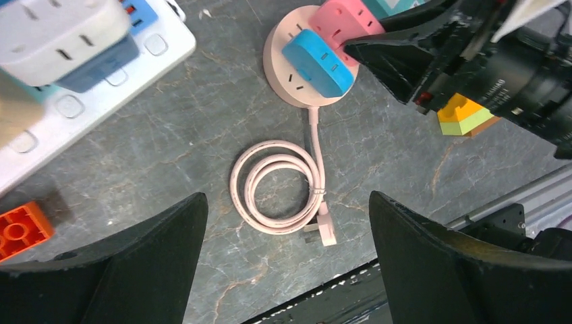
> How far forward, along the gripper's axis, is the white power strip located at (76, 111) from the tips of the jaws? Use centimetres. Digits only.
9.8
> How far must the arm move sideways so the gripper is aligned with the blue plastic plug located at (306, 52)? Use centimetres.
right by 1.6
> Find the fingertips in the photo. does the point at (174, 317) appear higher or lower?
lower
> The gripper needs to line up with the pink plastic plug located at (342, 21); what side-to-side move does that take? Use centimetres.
right by 4.9
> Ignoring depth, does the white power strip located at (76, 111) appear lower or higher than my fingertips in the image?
higher
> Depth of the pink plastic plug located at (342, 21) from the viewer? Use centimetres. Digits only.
25.8
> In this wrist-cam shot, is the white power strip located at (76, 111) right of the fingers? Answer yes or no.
no
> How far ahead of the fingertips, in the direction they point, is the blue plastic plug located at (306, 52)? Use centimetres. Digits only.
14.0
